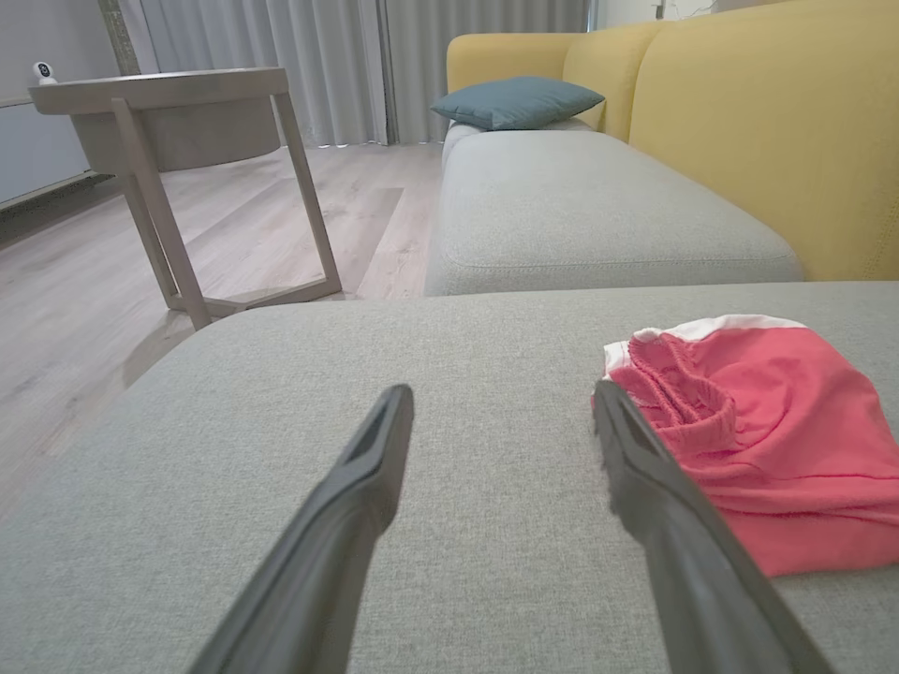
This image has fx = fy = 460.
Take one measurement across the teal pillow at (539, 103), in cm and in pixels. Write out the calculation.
True span ≈ 61.5 cm
Opposite edges: (435, 103), (598, 103)
Span in pixels = 598 − 435 = 163 px
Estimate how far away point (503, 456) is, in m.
0.271
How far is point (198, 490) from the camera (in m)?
0.262
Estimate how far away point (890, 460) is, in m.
0.221
